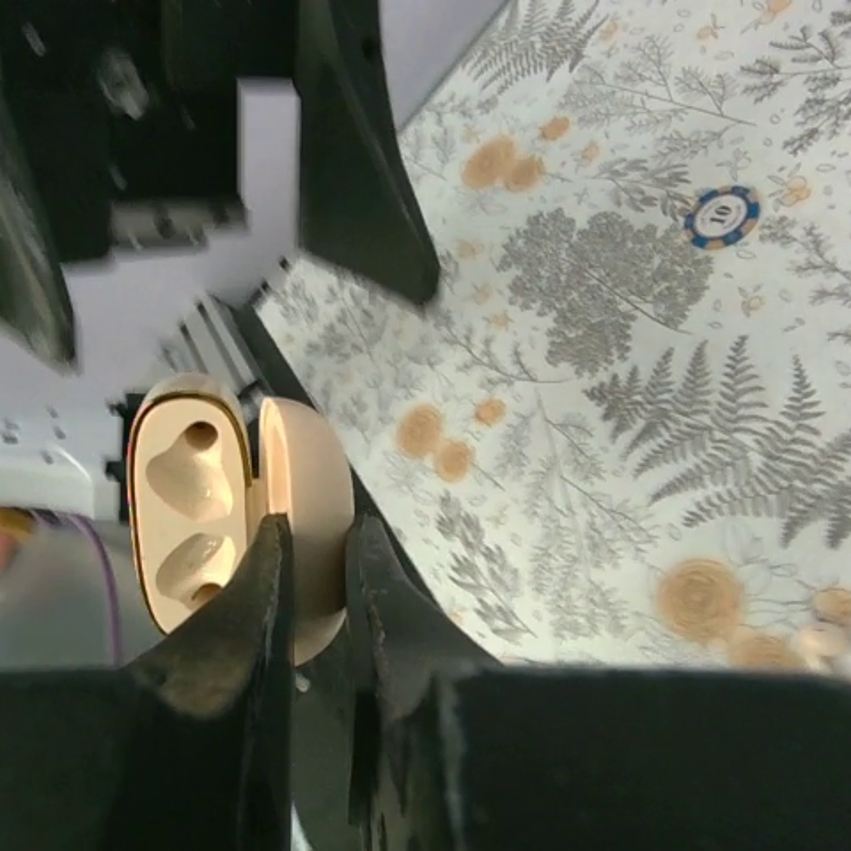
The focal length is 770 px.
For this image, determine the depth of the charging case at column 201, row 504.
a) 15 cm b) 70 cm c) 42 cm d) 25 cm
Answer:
a
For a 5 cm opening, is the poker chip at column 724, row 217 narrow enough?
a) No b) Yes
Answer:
b
